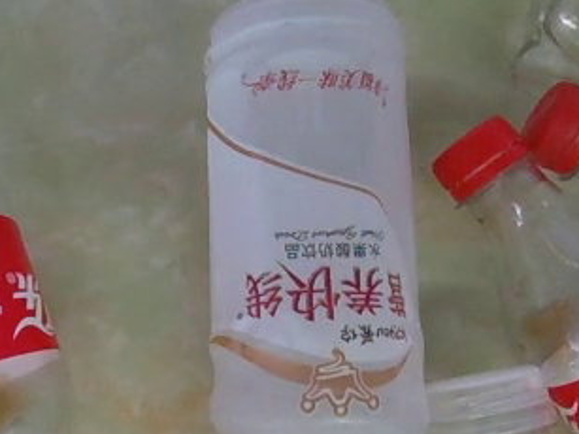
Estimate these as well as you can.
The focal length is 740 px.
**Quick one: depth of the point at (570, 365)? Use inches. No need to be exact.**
The point at (570, 365) sits about 10in away.

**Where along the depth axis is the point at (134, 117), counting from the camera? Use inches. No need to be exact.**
Depth: 11in.

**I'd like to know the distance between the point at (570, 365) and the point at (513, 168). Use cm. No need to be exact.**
Around 7cm.

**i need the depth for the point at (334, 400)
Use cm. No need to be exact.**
20cm, roughly.

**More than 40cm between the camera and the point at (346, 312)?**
No

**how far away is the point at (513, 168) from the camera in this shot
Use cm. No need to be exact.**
Around 26cm.

